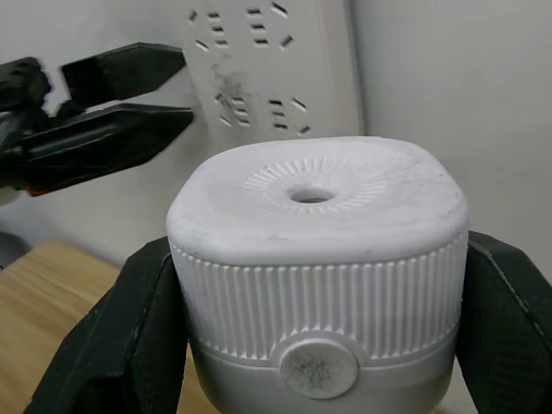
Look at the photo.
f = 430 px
### What is the distance between the camera and the unplugged heater at <315, 275>?
a. 123 mm
b. 65 mm
b

### Which is farther out, the spot at <27, 68> or the spot at <259, 308>?
a. the spot at <27, 68>
b. the spot at <259, 308>
a

### Now find how far the spot at <488, 126> is from the unplugged heater at <315, 275>.
a. 154 mm
b. 74 mm
c. 107 mm
a

### If I'm looking through this camera, how far away is the spot at <488, 126>?
a. 108 mm
b. 184 mm
c. 63 mm
b

